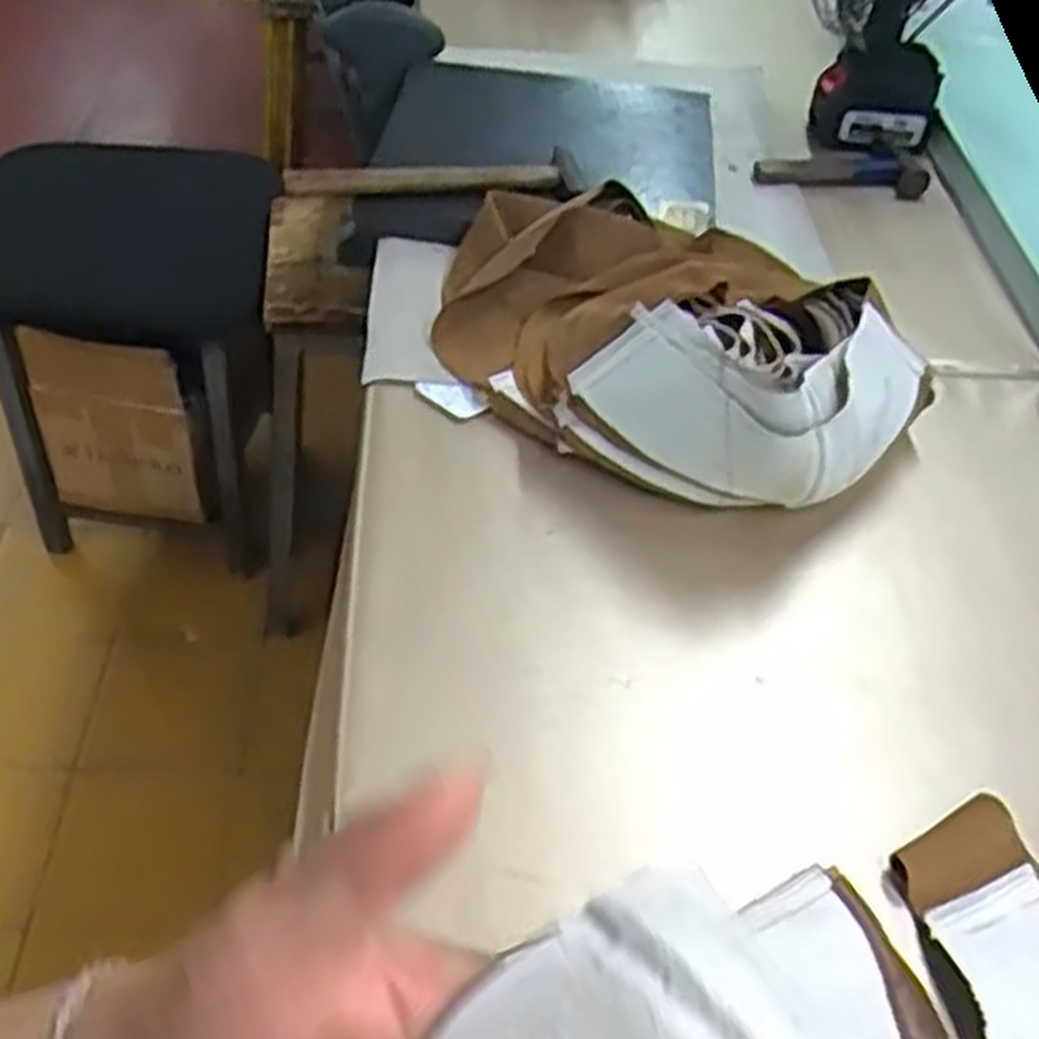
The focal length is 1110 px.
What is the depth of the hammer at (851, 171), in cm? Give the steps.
Opposite edges: (753, 164), (930, 182)
Physical size across the line of sight ~ 16.9 cm
Size in the image = sqrt((930 - 753)**2 + (182 - 164)**2) = 178 px
Depth = focal length * physical size / size in the image = 1110 * 16.9 / 178 = 105.4 cm
